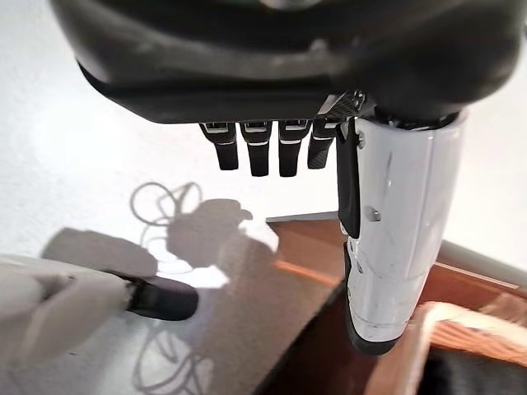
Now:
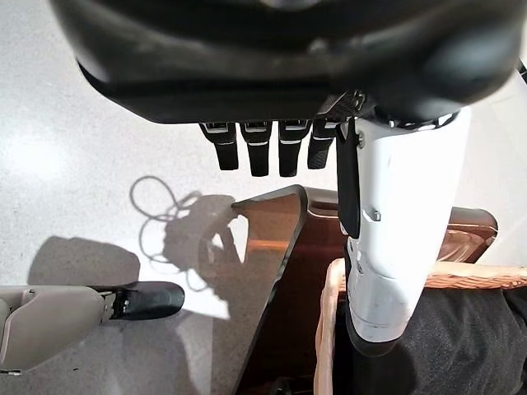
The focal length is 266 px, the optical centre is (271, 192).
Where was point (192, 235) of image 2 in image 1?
[219, 240]
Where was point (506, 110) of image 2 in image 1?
out of view
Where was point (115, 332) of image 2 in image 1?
[120, 325]
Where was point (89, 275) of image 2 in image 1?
[111, 257]
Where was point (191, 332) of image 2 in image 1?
[197, 343]
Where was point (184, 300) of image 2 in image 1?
[197, 307]
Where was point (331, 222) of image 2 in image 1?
hidden
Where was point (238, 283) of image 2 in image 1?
[255, 302]
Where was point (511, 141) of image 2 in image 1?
out of view
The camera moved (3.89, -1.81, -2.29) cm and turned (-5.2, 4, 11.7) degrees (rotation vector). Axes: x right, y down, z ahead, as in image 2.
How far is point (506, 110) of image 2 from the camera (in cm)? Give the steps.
In image 1: out of view, so can't triangulate
Estimated depth: about 112.7 cm
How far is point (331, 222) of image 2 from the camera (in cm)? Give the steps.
In image 1: hidden, so can't triangulate
Estimated depth: about 25.4 cm
